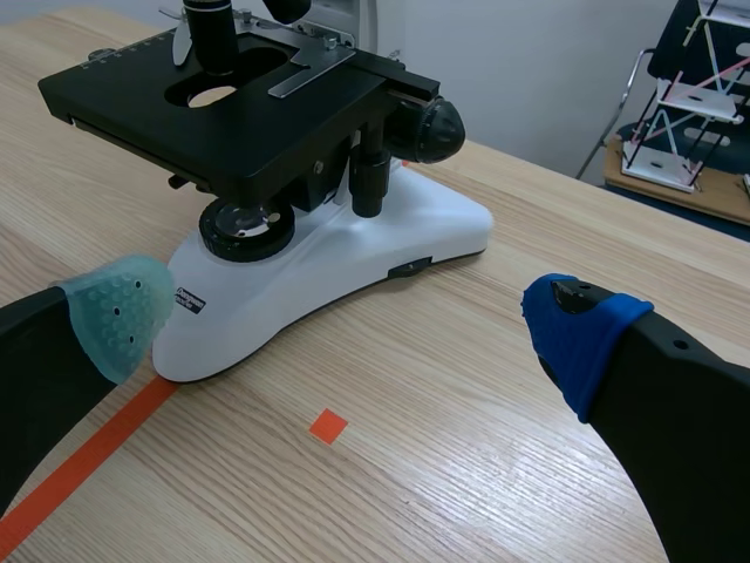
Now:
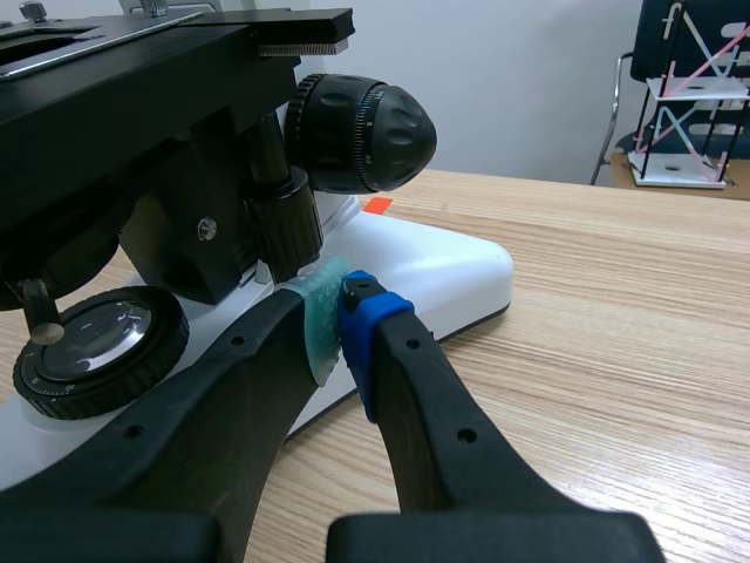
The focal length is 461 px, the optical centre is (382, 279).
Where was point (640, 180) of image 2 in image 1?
[626, 169]
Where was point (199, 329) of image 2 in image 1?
[300, 226]
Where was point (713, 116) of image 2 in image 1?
[704, 126]
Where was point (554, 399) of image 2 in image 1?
[497, 312]
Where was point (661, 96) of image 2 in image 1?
[662, 100]
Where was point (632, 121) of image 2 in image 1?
[636, 112]
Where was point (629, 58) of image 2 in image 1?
[650, 53]
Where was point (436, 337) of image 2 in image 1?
[433, 260]
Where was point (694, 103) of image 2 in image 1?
[689, 112]
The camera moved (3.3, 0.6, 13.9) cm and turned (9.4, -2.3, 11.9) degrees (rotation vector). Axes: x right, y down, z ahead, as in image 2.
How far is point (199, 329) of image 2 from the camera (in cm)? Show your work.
Same point in image 1: (300, 226)
Lens distortion: small
Corrected for the turn = (300, 226) rotated by (-9.4, 2.3, -11.9) degrees = (318, 317)
Parallax in x = 318 − 199 = 119 px
Pixels from centre = 318 − 382 = -64 px
Depth = (focal length × move right − pixels from centre × move ahead) ÷ parallax = (461 × 3.3 − (-64) × 13.9) ÷ 119 = (1521.3 − (-889.6)) ÷ 119 = 2410.9 ÷ 119 = 20.3 cm
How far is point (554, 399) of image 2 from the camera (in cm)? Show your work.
Same point in image 1: (497, 312)
Lens distortion: small
Corrected for the turn = (497, 312) rotated by (-9.4, 2.3, -11.9) degrees = (532, 362)
Parallax in y = 362 − 399 = -37 px
Pixels from centre = 362 − 279 = 83 px
Depth = (focal length × move down − pixels from centre × move ahead) ÷ parallax = (461 × 0.6 − 83 × 13.9) ÷ (-37) = (276.6 − 1153.7) ÷ (-37) = -877.1 ÷ (-37) = 23.7 cm
